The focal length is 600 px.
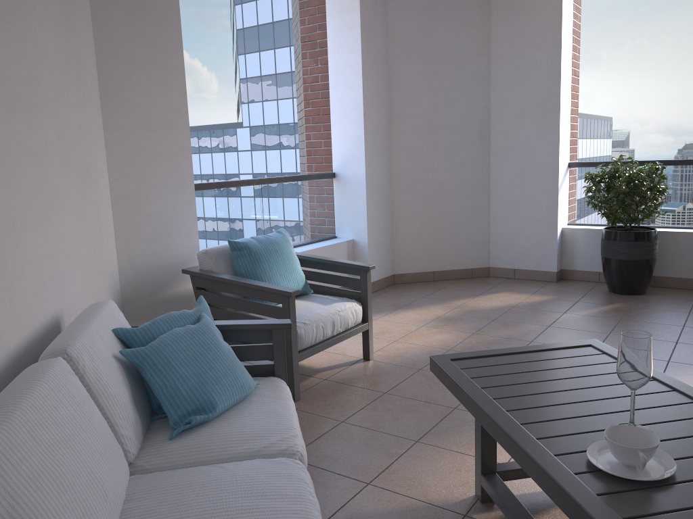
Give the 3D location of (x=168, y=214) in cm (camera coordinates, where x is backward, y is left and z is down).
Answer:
(-354, 105, -27)

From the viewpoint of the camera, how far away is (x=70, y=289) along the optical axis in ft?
7.70

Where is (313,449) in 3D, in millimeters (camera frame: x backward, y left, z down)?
(-2611, 143, 826)

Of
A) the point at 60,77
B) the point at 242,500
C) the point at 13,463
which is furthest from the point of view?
the point at 60,77

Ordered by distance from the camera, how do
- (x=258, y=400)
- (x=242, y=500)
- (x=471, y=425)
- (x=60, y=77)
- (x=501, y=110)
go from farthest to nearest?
(x=501, y=110)
(x=471, y=425)
(x=60, y=77)
(x=258, y=400)
(x=242, y=500)

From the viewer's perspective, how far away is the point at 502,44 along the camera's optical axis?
219 inches

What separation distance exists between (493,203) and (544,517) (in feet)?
13.5

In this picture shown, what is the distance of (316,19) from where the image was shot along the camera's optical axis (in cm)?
530

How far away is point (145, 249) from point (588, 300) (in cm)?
350

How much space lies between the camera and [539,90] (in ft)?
17.8

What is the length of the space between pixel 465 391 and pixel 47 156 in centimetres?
169

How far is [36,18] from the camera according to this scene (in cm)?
215

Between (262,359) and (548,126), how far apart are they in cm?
403

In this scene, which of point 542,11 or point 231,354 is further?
point 542,11

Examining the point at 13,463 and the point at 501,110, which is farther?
the point at 501,110

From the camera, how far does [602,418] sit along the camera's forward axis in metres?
1.75

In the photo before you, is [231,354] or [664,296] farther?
[664,296]

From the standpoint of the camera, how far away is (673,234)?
5144 mm

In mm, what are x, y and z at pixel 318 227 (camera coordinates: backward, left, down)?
(-5335, 250, -286)

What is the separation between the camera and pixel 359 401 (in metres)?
3.10

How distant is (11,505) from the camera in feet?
3.49

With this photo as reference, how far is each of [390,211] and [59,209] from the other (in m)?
3.74

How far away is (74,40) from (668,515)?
2.81 meters
